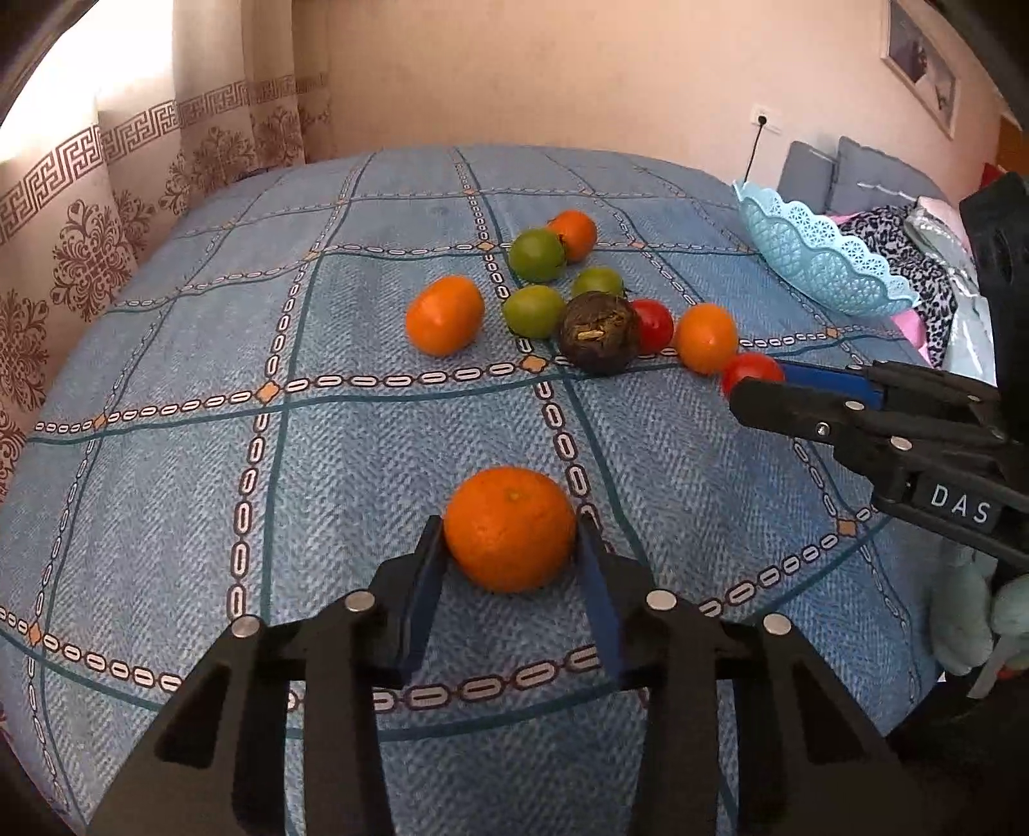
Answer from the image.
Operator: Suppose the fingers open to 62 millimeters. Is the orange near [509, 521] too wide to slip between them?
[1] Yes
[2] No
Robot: 2
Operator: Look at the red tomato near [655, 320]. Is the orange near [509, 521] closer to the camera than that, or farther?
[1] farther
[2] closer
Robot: 2
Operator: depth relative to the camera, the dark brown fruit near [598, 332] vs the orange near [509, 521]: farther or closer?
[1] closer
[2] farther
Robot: 2
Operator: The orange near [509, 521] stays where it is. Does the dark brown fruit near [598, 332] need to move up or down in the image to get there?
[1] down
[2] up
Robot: 1
